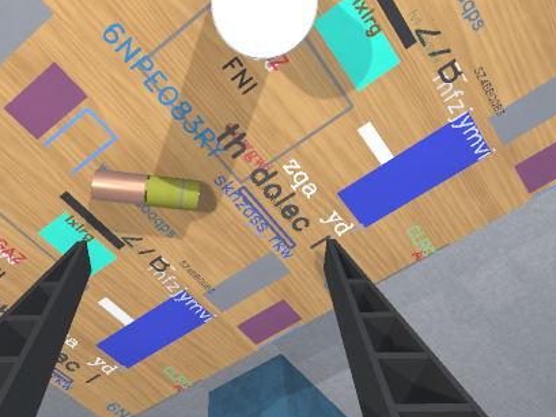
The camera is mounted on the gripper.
[request] Guess how far the battery at x=144, y=189 is from the lens. (Unit: centimetres)
[reply] 28.4
[request] Guess how far the cylinder at x=264, y=2 is from the lens. (Unit: centimetres)
[reply] 18.6
[request] Guess how far the spot at pixel x=185, y=120 is from the lens. (Unit: centimetres)
[reply] 28.2
[request] Guess how far the spot at pixel x=517, y=159 is from the lens. (Unit: centimetres)
[reply] 32.1
